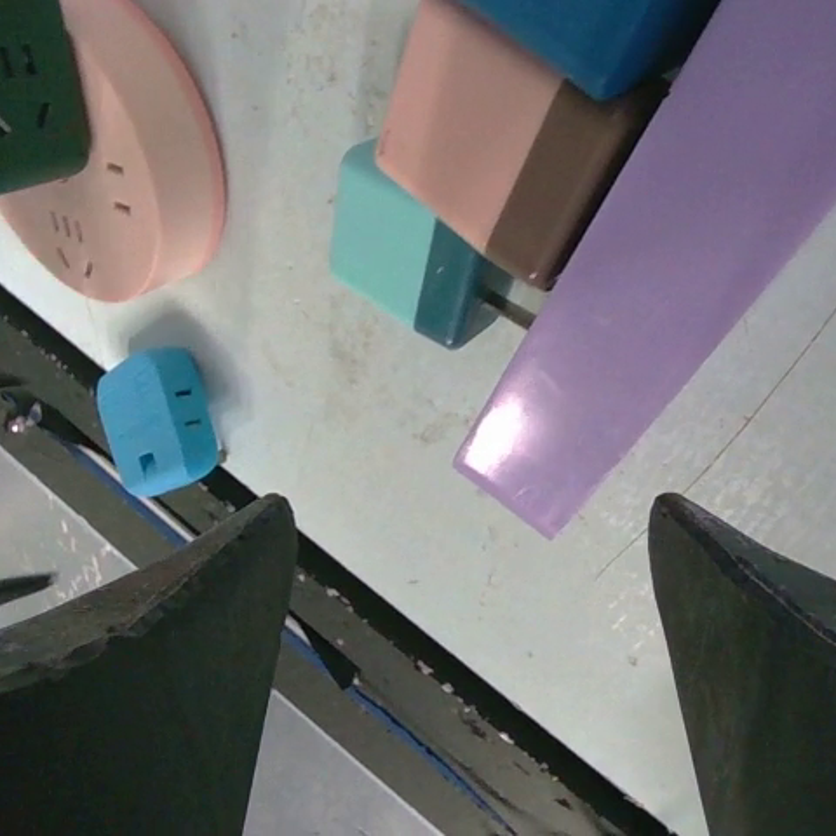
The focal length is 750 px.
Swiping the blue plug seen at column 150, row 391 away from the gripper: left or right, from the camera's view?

Left

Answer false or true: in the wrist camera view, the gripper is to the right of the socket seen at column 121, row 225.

True

